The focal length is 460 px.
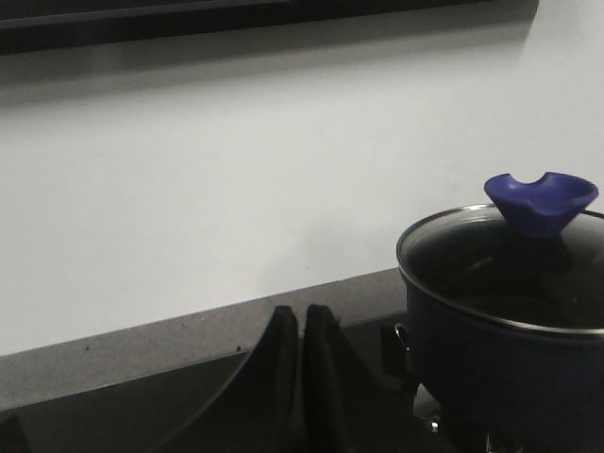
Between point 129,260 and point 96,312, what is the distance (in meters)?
0.073

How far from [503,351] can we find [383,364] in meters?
0.171

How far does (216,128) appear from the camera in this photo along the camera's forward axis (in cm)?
47.9

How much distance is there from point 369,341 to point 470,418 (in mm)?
187

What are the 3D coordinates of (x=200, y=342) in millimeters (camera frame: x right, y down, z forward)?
(-108, 142, 492)

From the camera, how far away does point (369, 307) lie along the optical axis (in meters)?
0.519

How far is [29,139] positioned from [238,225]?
21.7cm

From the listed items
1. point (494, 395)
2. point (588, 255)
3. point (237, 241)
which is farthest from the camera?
point (237, 241)

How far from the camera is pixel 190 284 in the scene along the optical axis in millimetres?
531

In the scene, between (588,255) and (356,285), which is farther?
(356,285)

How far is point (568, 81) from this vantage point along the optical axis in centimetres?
56.0

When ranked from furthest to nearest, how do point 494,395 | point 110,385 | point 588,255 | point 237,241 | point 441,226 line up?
point 237,241, point 110,385, point 441,226, point 588,255, point 494,395

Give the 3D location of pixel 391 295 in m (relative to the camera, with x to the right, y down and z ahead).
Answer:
(0.101, 0.101, 0.533)

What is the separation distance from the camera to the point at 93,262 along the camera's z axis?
1.625 feet

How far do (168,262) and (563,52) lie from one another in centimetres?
51.3

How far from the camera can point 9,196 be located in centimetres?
45.1

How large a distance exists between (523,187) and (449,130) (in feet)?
0.873

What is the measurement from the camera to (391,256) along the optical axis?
585mm

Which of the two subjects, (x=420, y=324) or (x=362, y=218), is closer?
(x=420, y=324)

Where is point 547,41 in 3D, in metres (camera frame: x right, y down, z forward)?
(0.280, -0.190, 0.537)

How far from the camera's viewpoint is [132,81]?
1.455 ft

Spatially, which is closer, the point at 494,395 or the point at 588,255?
the point at 494,395

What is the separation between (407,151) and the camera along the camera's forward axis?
0.540 meters
